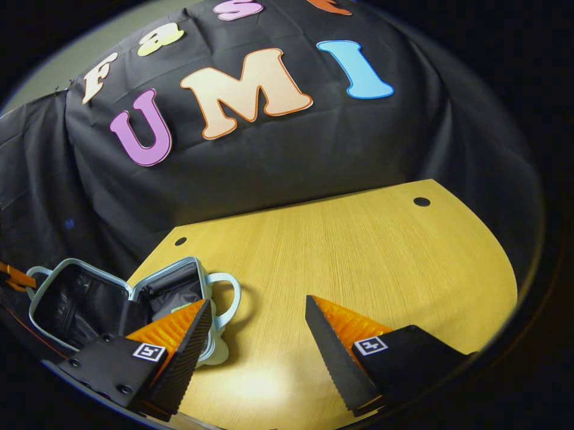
Operator: Could you work out the distance between pixel 347,205 and pixel 308,267, in millimetres? Roughly is fine.
Robot: 288
Operator: how far apart pixel 292,135 and pixel 100,160
Answer in millimetres. Roughly is fine.
Robot: 859
Operator: distance from camera to pixel 100,160, in millimetres? Roughly is fine.
Robot: 517
Operator: What distance separates pixel 292,135 from the camera, in millimetres? Roughly is fine.
Robot: 552
Operator: Could you estimate how far pixel 401,254 is from the camera, in millimetres? Roughly is fine.
Robot: 368
